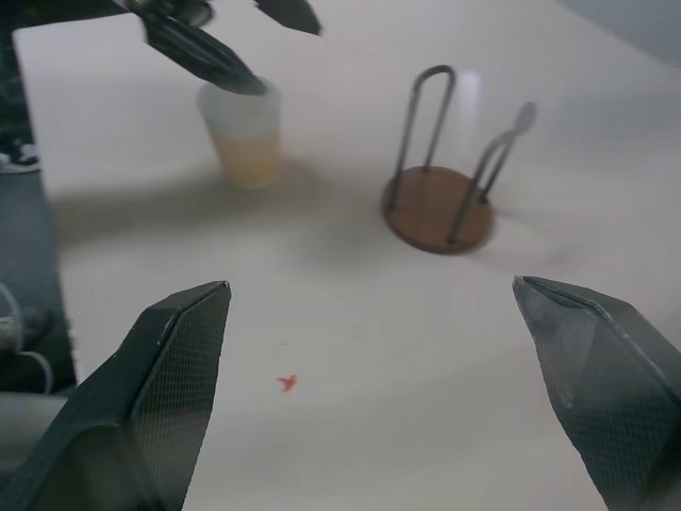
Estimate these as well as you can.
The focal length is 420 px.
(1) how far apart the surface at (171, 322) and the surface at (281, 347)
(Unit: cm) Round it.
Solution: approximately 24 centimeters
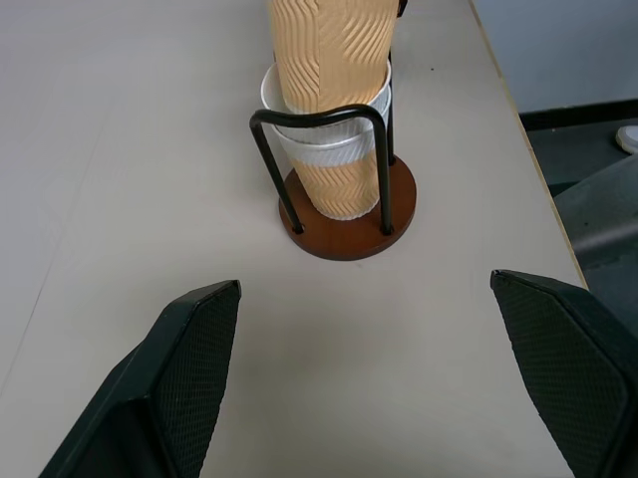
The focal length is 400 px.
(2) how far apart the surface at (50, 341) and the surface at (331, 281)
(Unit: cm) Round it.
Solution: approximately 21 centimeters
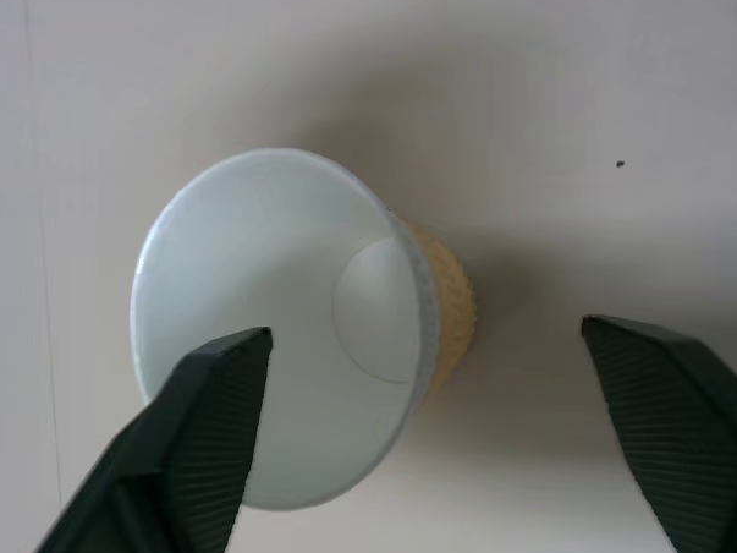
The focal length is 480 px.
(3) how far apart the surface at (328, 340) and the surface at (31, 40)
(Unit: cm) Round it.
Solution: approximately 25 centimeters
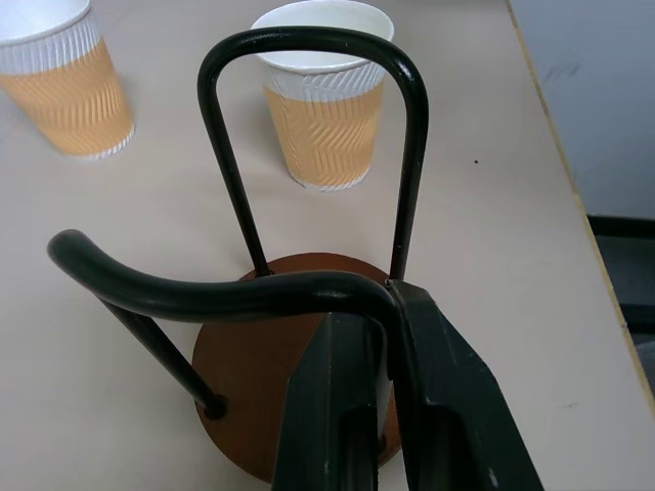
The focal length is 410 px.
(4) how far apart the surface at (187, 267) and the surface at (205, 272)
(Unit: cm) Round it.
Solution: approximately 1 centimeter
